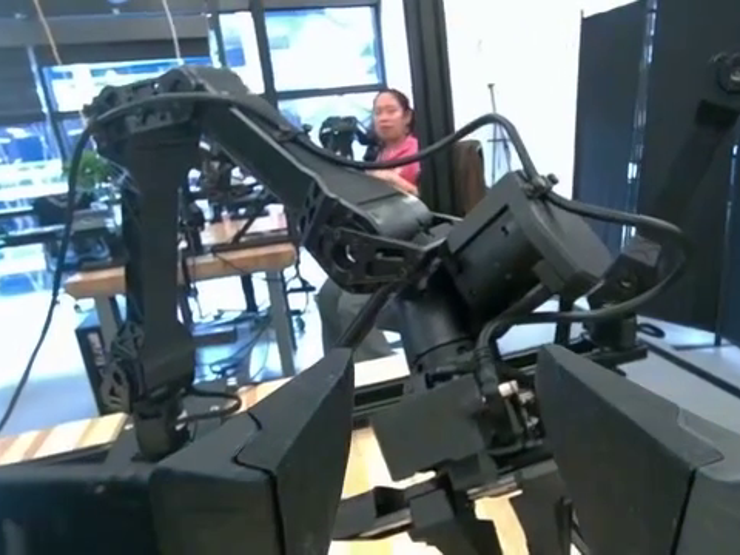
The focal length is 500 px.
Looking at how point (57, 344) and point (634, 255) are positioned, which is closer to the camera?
point (634, 255)

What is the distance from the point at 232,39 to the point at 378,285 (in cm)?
386.3

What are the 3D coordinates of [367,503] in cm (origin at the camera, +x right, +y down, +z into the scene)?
(-0.1, 12.1, 26.6)

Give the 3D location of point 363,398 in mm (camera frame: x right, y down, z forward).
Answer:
(-8, 158, 653)

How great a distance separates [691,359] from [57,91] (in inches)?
168.56

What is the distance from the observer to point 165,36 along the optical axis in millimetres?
3721

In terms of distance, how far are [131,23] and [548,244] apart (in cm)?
422.9

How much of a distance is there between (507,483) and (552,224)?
131 millimetres

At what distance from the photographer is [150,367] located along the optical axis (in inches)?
21.15

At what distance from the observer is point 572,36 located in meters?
3.161

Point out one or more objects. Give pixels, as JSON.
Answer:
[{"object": "person", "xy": [396, 130]}]

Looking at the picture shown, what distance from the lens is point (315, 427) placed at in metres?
0.074

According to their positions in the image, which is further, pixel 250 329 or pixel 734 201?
pixel 250 329

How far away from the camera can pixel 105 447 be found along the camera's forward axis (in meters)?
0.615

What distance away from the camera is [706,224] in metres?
2.358

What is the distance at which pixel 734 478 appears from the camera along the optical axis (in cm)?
5.1

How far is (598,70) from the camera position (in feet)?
9.535

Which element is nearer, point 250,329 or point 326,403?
point 326,403
